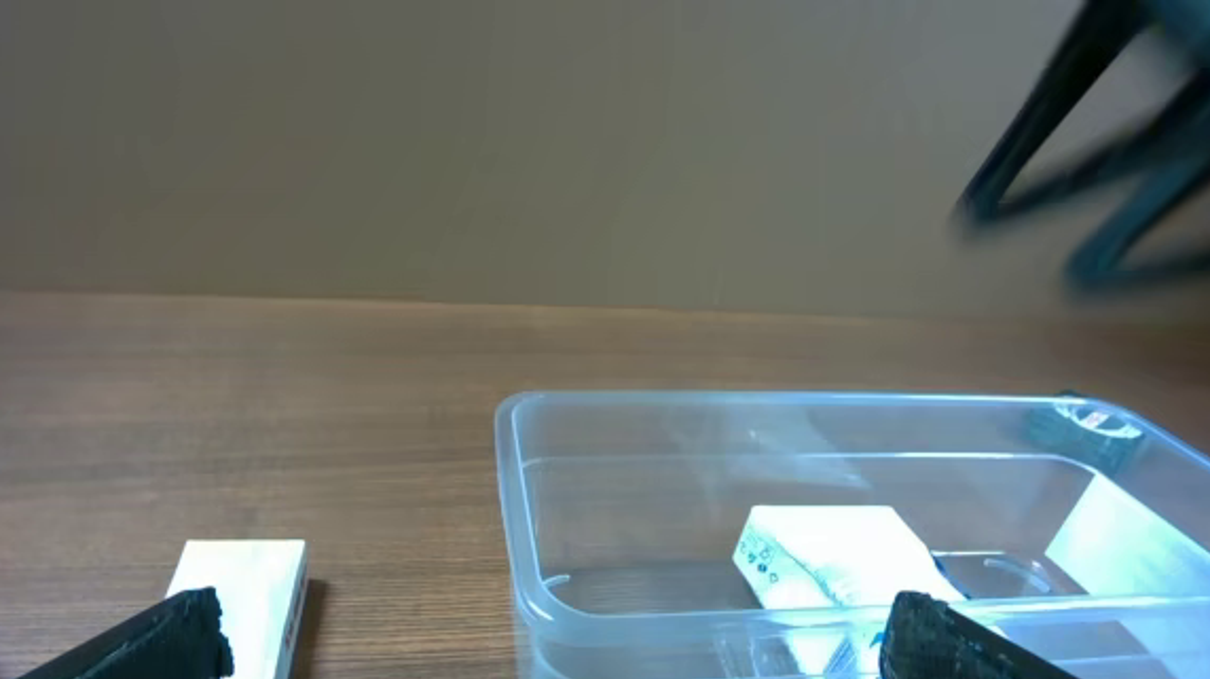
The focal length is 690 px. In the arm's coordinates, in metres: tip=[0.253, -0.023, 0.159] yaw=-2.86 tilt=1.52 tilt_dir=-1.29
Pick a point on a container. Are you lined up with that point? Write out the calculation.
Container: pixel (1067, 510)
Where the gripper would land if lowered straight down: below the image
Error right in the image ~ 0.279 m
Error up in the image ~ 0.214 m
Image right, in the arm's axes = (cos(yaw), sin(yaw)) = (cos(-2.86), sin(-2.86)) = (-0.961, -0.278)
Image up, in the arm's axes = (-sin(yaw), cos(yaw)) = (0.278, -0.961)
Move = error right * image right + error up * image up = 0.279 * (-0.961, -0.278) + 0.214 * (0.278, -0.961) = (-0.209, -0.283) m
New position = tip + move = (0.253, -0.023) + (-0.209, -0.283) = (0.044, -0.306) m
Length of the move = sqrt((-0.209)**2 + (-0.283)**2) = 0.352 m
Lined up (within 0.02 m)? 0.352 >= 0.02, so no
